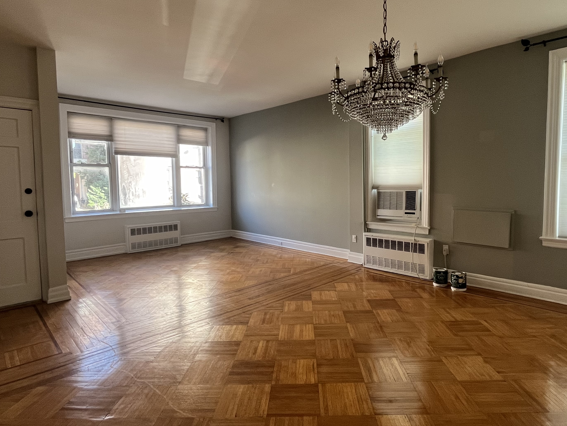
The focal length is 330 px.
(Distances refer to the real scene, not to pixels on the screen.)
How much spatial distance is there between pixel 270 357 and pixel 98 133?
5136mm

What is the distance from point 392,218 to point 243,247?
9.95 feet

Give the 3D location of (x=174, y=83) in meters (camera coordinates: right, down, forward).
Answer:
(-1.52, -1.85, 4.70)

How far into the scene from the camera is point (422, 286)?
3802mm

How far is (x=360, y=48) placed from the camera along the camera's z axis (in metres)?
3.41

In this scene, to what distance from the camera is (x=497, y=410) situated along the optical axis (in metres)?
1.74

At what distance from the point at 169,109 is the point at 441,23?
512 centimetres

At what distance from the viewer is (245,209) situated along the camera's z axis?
7.19 meters

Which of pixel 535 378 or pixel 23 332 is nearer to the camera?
pixel 535 378

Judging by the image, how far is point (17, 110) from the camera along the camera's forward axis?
11.4 ft

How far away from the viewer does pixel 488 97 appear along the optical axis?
3.41 m

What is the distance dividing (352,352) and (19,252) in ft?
11.5

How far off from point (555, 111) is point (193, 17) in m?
3.48

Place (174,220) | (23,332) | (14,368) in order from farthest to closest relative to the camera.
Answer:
(174,220)
(23,332)
(14,368)

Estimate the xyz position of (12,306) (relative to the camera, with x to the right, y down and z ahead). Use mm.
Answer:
(-2756, 948, 3571)

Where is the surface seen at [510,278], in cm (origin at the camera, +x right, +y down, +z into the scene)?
(248, 70, 341)

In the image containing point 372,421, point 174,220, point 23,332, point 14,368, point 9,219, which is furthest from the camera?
point 174,220

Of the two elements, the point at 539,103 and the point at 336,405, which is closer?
the point at 336,405

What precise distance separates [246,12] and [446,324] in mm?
3145

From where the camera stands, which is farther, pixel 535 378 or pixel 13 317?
pixel 13 317

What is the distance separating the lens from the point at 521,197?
327 cm

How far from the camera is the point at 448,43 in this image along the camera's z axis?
3232mm

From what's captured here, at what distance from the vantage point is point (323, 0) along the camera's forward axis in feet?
8.11
